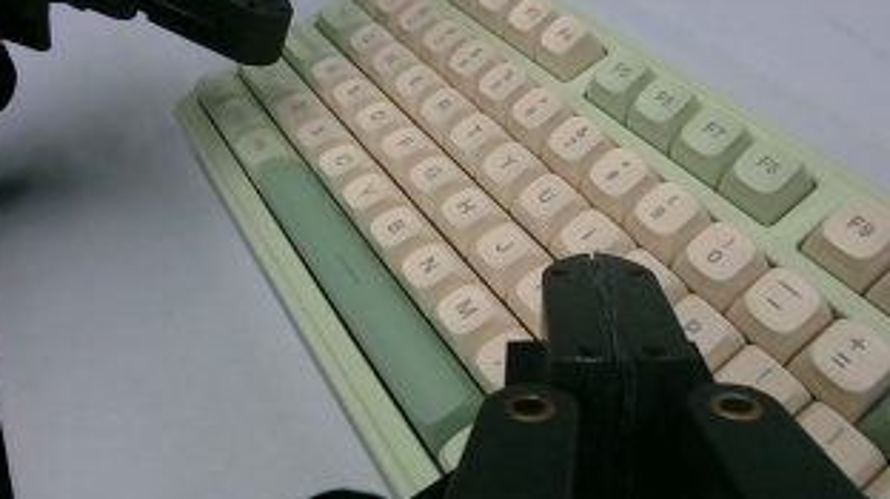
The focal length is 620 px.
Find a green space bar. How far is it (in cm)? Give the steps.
Pixel: (423, 374)
Edge pixels: (340, 313), (392, 278)
Apparent span = sqrt((392 - 340)^2 + (313 - 278)^2) = 63 px
True span ≈ 1.7 cm
Distance = focal length * true span / apparent span = 620 * 1.7 / 63 = 16.7 cm
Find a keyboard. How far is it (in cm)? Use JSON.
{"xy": [466, 141], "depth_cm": 19.6}
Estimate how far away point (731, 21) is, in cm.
25.9
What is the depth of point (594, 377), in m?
0.07
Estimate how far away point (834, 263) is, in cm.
14.9
